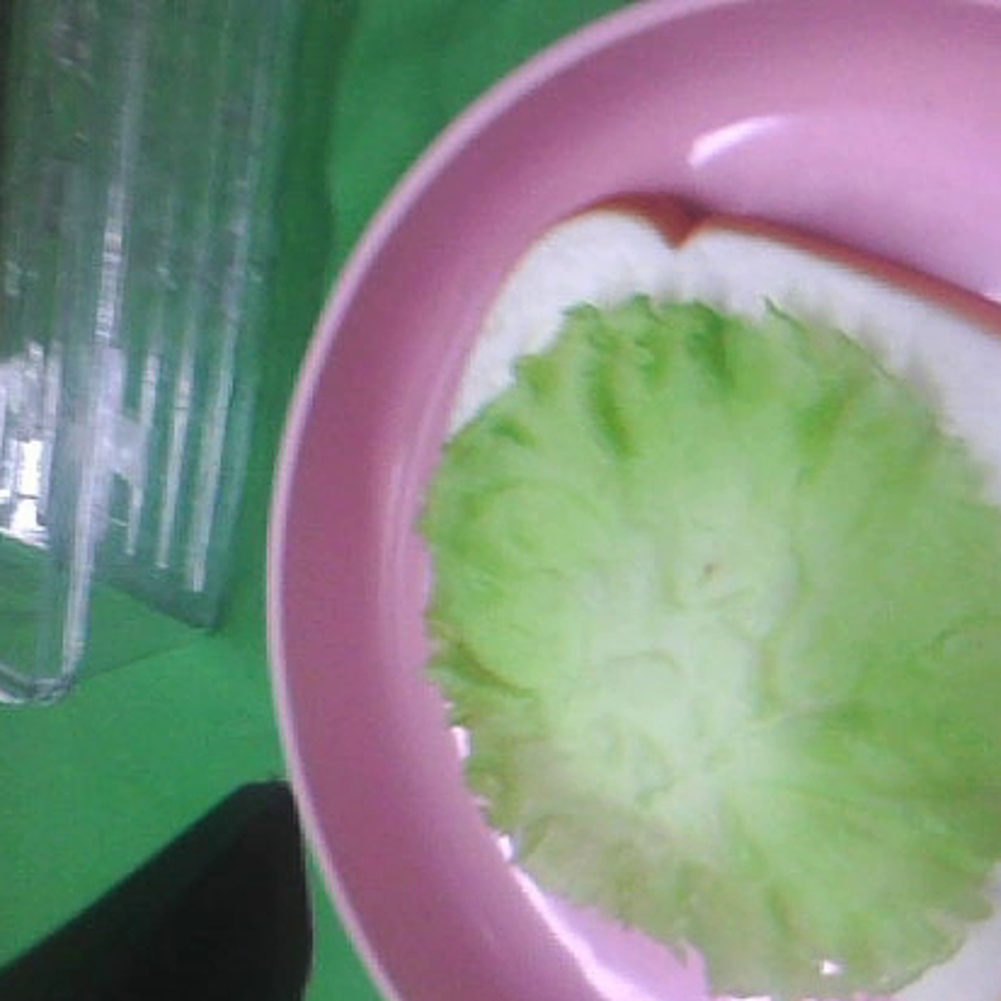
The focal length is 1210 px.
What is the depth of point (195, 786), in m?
0.297
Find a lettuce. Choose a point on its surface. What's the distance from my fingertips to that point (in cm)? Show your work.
Where the fingertips would meet: pixel (636, 850), depth ≈ 12.0 cm
Lettuce: pixel (750, 660), depth ≈ 18.9 cm
Forward = object depth - fingertip depth = 18.9 - 12.0 = 6.9 cm
Right of the fingertips ≈ 1.8 cm
Down from the fingertips ≈ -1.2 cm
Total distance = √(forward² + right² + down²) = √(6.9² + 1.8² + (-1.2)²) = 7.2 cm
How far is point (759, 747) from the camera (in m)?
0.190
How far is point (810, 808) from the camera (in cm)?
18.7
